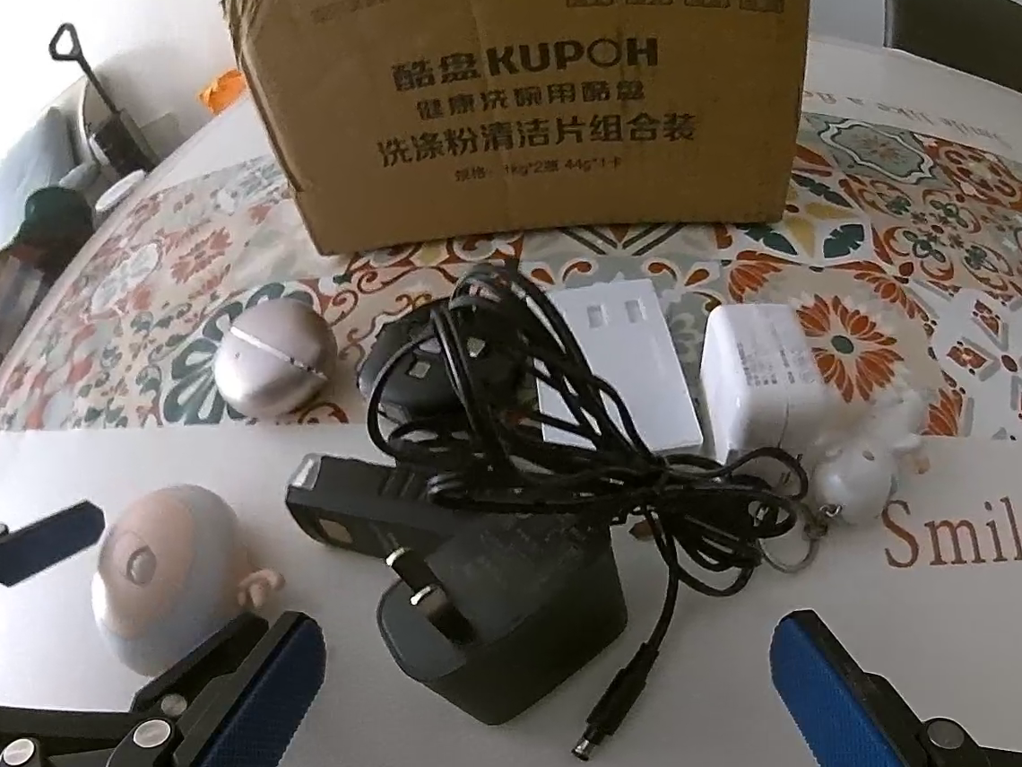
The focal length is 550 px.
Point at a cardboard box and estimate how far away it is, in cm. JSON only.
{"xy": [600, 64], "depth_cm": 16.7}
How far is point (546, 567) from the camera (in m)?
0.112
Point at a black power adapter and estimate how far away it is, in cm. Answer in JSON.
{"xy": [510, 605], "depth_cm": 10.9}
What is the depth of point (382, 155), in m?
0.204
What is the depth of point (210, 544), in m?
0.145
